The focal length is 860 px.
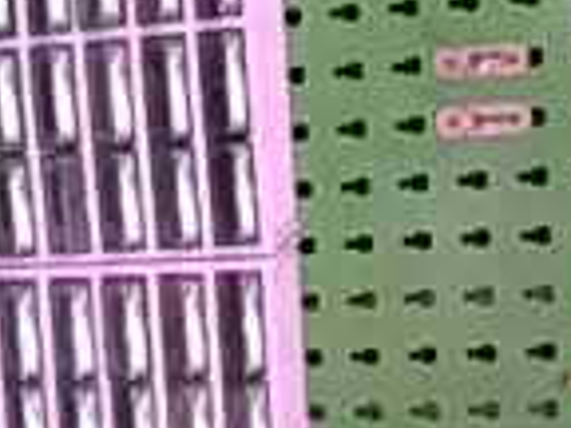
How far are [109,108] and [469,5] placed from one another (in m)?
0.325

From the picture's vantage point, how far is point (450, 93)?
725 mm

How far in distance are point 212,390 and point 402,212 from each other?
9.36 inches

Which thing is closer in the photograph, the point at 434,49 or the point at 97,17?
the point at 97,17

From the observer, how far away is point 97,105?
611 mm

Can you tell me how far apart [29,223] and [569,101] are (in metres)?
0.443

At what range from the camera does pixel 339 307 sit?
75.4 cm

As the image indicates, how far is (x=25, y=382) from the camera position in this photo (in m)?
0.628

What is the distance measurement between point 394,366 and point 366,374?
0.083 feet

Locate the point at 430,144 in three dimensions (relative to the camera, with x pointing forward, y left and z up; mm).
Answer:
(731, -122, 59)

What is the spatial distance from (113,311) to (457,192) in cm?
30.7

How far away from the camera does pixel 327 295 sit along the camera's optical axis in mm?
755

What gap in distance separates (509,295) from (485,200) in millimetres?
84

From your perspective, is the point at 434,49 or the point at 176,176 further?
the point at 434,49

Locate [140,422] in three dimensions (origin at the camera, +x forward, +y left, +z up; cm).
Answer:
(62.1, 10.5, -15.1)

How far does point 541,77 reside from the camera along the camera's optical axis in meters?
0.713

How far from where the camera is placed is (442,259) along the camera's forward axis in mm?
738

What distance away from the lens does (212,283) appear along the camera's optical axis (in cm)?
60.1

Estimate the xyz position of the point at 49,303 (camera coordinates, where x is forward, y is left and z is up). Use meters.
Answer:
(0.622, 0.172, -0.065)

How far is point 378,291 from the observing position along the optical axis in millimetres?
747
